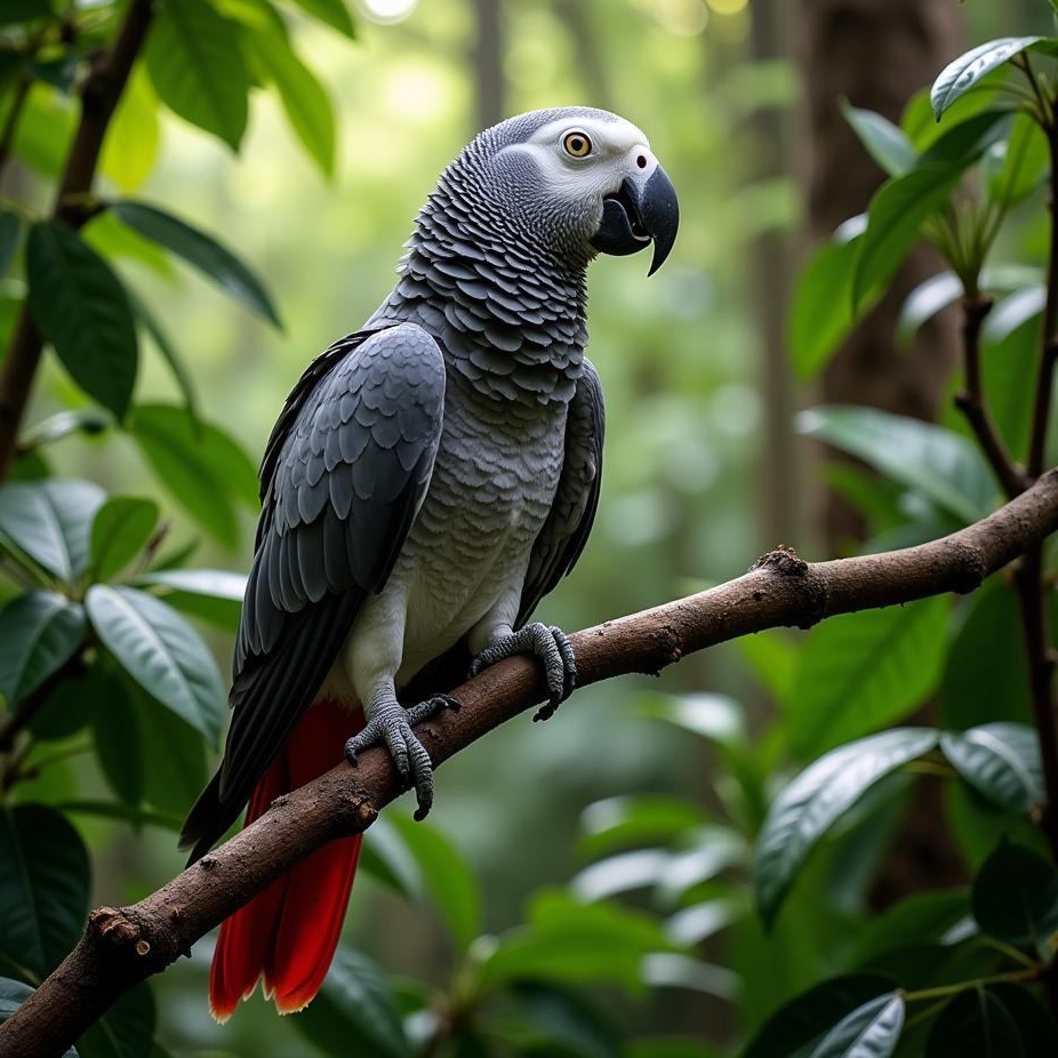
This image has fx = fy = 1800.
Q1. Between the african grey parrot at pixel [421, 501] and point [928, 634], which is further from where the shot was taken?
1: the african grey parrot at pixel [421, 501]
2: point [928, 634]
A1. 2

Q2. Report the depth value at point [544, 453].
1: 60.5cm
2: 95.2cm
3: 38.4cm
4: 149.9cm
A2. 1

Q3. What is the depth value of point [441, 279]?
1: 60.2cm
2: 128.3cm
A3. 1

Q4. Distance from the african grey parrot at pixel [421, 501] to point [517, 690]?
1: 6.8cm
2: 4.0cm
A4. 1

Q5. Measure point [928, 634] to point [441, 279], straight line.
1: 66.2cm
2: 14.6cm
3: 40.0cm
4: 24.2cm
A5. 4

